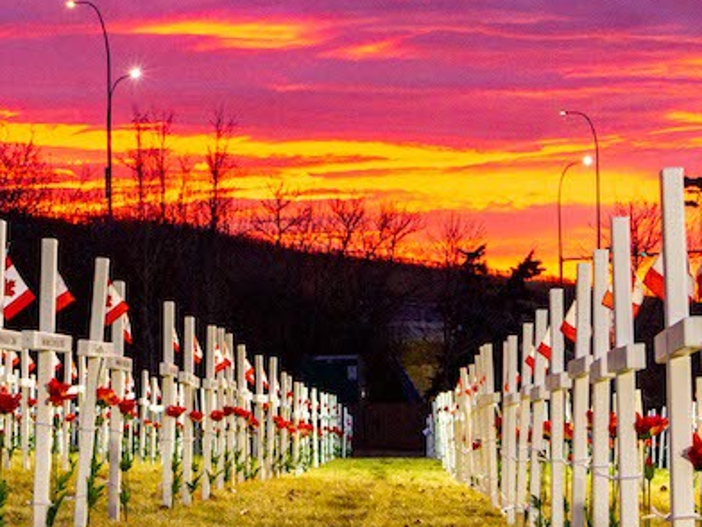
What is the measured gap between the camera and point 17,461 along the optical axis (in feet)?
72.8

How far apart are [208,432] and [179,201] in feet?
147

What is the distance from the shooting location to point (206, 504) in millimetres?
20889

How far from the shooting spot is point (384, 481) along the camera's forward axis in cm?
3252

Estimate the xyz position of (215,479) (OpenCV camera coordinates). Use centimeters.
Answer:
(-214, 342, 2588)

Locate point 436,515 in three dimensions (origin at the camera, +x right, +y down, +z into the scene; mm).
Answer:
(1047, 3131, 20594)

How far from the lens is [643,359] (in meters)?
9.37

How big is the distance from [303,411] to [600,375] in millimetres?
30296

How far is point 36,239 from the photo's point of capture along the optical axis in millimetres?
68703

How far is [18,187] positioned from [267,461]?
3975cm

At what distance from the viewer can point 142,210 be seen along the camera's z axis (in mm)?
63048

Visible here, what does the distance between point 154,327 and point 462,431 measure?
37116mm

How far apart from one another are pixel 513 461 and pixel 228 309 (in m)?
56.6

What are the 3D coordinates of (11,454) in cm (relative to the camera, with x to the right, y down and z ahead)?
(-454, 256, 2165)

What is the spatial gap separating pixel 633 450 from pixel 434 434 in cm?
5083

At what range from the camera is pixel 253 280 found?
79.4 metres

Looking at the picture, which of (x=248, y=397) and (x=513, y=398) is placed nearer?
(x=513, y=398)

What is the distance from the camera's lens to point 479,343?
249 ft

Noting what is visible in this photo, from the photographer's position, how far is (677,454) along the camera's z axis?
23.6 feet
